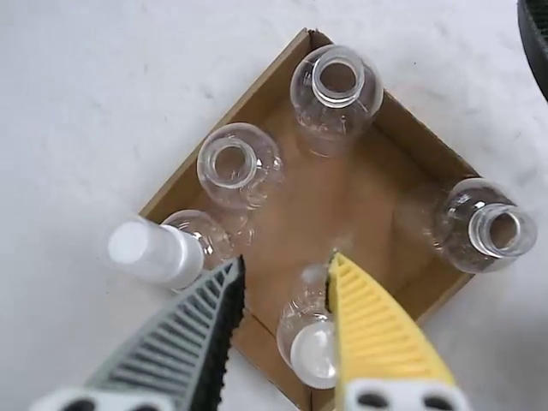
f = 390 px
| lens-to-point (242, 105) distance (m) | 0.220 |
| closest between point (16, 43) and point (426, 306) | point (426, 306) |
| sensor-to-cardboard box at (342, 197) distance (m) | 0.265 |
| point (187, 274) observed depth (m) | 0.148 |
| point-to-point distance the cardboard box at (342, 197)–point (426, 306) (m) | 0.089 |
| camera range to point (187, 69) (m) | 0.275 |
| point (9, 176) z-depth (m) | 0.288 |
